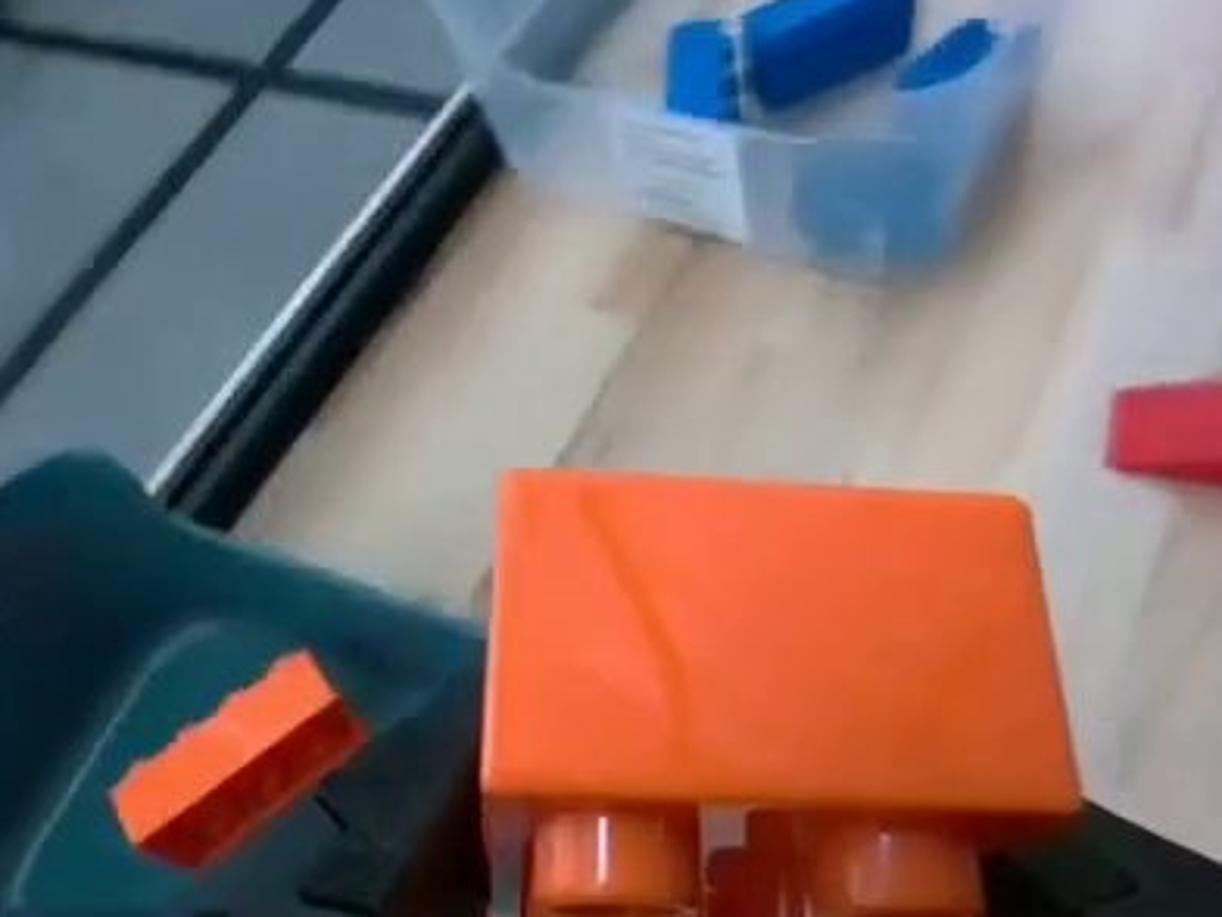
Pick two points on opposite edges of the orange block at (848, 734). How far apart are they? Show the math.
Physical size ~ 3.7 cm
Edge pixels: (483, 715), (1071, 747)
Apparent size = sqrt((1071 - 483)**2 + (747 - 715)**2) = 589 px
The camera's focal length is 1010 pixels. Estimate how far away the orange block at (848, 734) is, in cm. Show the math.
Depth = focal length * physical size / apparent size = 1010 * 3.7 / 589 = 6.3 cm
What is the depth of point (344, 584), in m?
0.26
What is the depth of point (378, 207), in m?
0.39
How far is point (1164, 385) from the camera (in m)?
0.30
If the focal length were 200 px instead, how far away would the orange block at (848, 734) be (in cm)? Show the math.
Depth = focal length * physical size / apparent size = 200 * 3.7 / 589 = 1.3 cm
